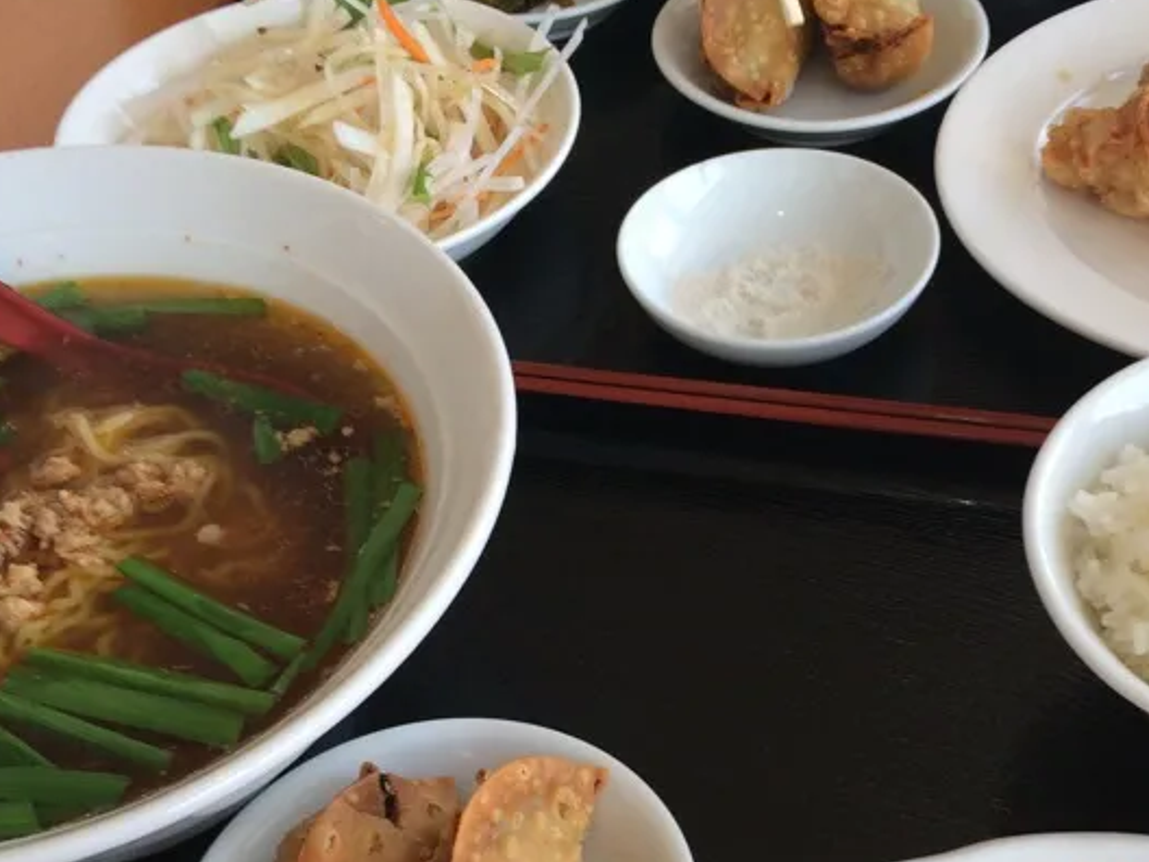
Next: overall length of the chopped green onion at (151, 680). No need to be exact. Roughly 6cm at its longest.
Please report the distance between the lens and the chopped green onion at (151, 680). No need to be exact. Looks like 46cm.
